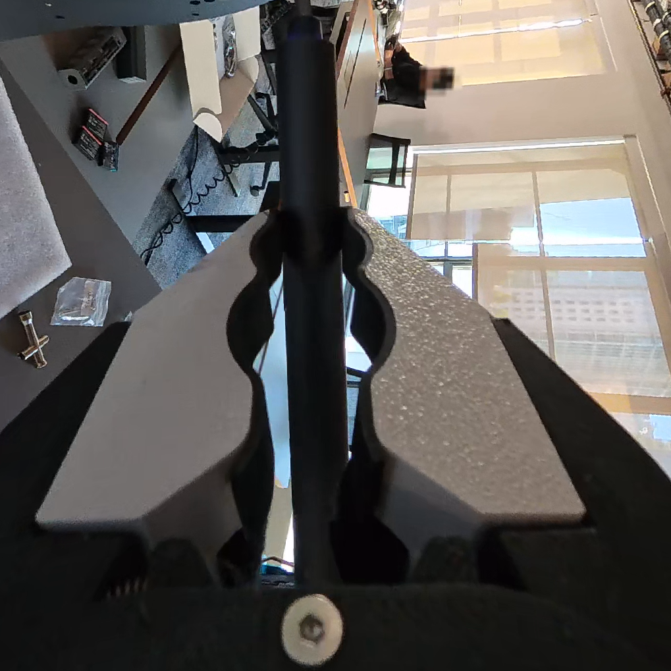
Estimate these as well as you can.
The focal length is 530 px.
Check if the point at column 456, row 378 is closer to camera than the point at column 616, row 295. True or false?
True
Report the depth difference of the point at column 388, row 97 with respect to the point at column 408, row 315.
About 4.47 m further away.
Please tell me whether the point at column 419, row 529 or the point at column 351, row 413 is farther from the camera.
I'd go with the point at column 351, row 413.
